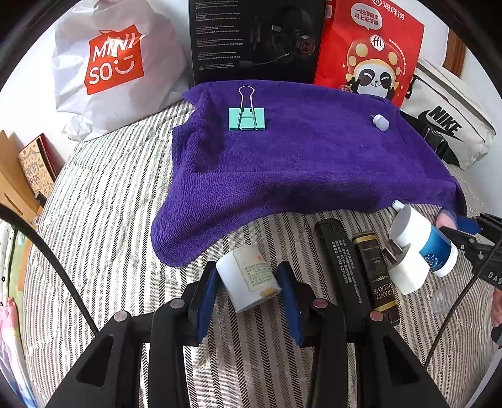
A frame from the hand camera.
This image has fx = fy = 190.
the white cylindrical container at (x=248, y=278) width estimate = 27 millimetres
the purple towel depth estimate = 184 millimetres
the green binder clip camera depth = 197 millimetres
